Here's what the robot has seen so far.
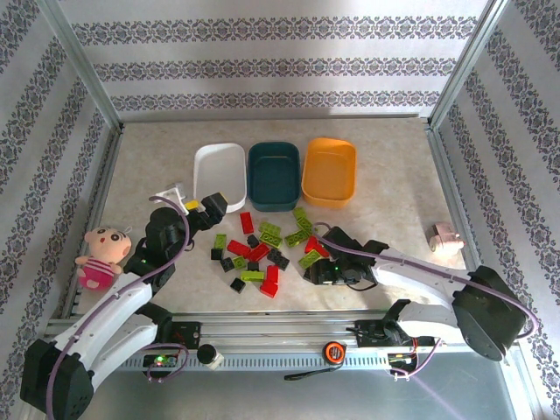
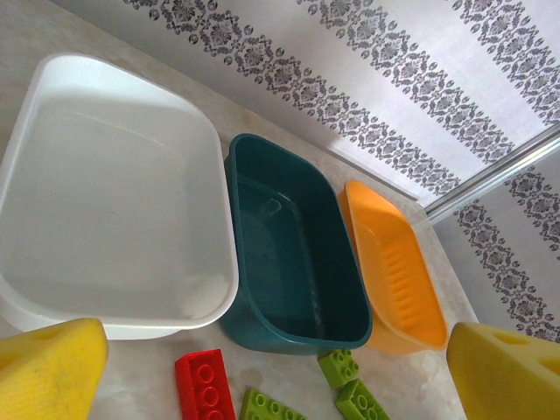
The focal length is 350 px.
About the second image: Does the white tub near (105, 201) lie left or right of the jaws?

left

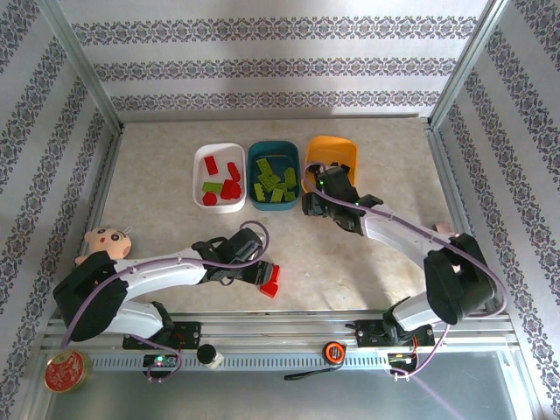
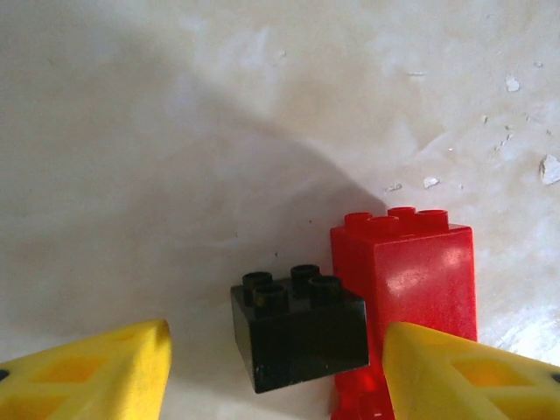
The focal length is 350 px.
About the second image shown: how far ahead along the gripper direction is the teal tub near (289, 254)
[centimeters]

29.3

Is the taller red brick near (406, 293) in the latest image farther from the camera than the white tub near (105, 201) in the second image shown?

no

